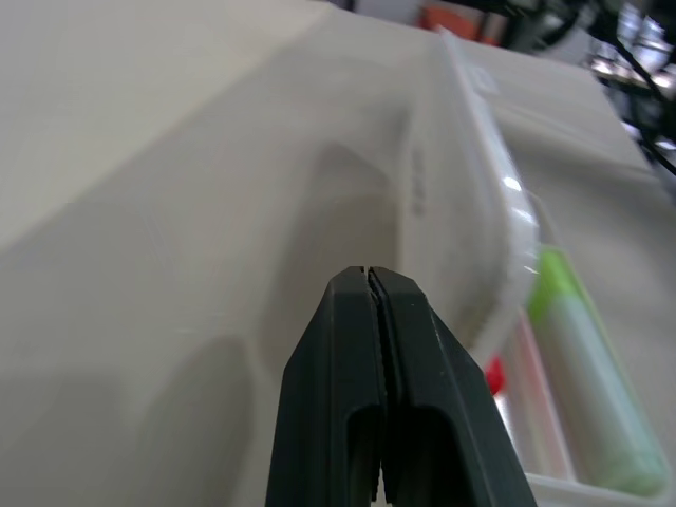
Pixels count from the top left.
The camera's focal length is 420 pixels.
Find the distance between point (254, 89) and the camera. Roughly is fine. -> 33 cm
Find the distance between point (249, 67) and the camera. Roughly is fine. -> 36 cm
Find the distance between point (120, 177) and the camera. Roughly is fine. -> 23 cm
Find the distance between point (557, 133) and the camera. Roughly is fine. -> 36 cm
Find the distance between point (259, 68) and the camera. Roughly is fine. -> 36 cm
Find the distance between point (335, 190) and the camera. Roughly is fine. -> 25 cm
